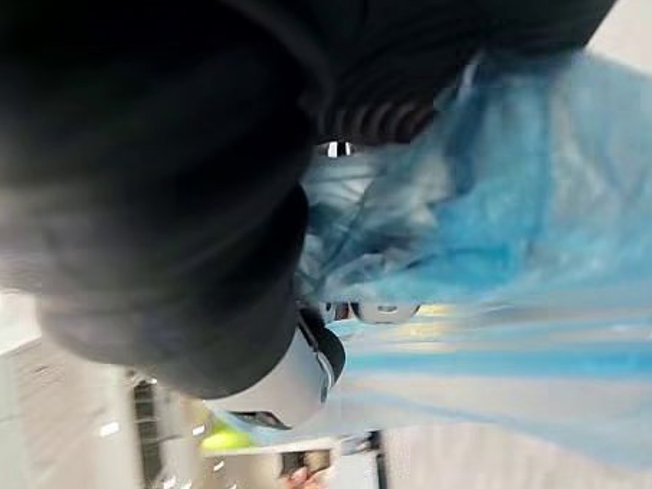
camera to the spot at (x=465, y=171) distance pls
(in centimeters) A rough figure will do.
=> The depth is 10 cm.
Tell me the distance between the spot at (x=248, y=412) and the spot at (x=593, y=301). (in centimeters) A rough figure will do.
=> Looks like 13 cm.
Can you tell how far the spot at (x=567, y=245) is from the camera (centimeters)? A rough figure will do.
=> Maybe 12 cm.
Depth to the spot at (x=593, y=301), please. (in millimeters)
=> It's 153 mm away.
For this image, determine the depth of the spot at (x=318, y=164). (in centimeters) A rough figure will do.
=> Approximately 10 cm.
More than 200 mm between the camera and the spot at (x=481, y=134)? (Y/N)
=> N
